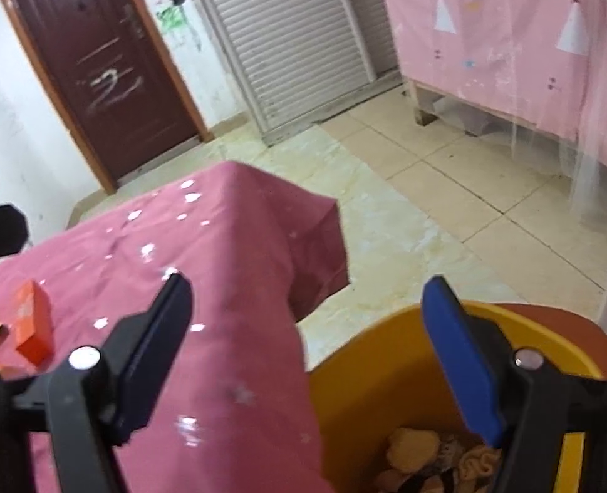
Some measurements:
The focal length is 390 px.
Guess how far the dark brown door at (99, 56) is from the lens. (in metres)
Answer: It's roughly 2.09 metres from the lens.
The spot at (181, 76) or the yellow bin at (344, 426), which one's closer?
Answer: I'd say the yellow bin at (344, 426).
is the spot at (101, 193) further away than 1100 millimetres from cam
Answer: Yes
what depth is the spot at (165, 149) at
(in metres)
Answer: Approximately 2.59 metres.
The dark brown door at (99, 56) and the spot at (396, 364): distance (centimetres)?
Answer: 265 centimetres or so.
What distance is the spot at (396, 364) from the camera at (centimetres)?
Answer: Looks like 33 centimetres.
